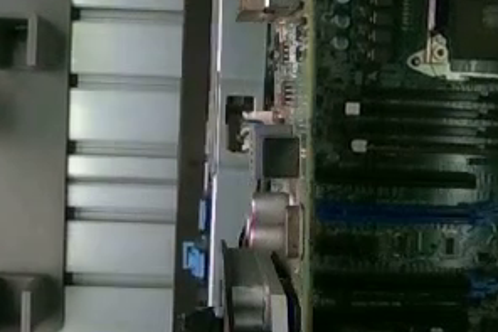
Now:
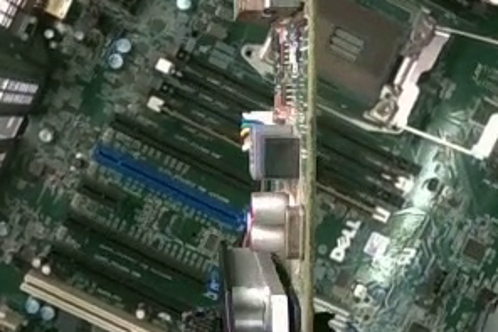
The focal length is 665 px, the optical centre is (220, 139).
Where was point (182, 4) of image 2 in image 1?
[338, 44]
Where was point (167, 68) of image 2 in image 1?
[357, 109]
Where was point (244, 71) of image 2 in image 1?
[417, 80]
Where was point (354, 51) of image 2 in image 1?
out of view
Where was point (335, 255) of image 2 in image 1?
out of view
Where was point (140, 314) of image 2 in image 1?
out of view
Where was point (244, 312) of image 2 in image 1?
on the gripper
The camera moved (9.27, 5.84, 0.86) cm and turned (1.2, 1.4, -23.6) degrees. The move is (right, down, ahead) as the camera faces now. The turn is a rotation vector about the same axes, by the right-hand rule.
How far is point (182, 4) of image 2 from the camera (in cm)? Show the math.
Match in image 1: (338, 44)
Lens distortion: small
With the camera's turn undone = (338, 44) rotated by (-1.2, -1.4, 23.6) degrees = (347, 110)
Disparity in x = 347 − 182 = 165 px
Pixels from centre = 347 − 220 = 127 px
Depth = (focal length × move right − pixels from centre × move ahead) ÷ disparity = (665 × 9.27 − 127 × 0.86) ÷ 165 = (6164.55 − 109.22) ÷ 165 = 6055.33 ÷ 165 = 36.7 cm
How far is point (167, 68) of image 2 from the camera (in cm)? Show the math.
Match in image 1: (357, 109)
Lens distortion: small
With the camera's turn undone = (357, 109) rotated by (-1.2, -1.4, 23.6) degrees = (338, 176)
Disparity in x = 338 − 167 = 171 px
Pixels from centre = 338 − 220 = 118 px
Depth = (focal length × move right − pixels from centre × move ahead) ÷ disparity = (665 × 9.27 − 118 × 0.86) ÷ 171 = (6164.55 − 101.48) ÷ 171 = 6063.07 ÷ 171 = 35.5 cm
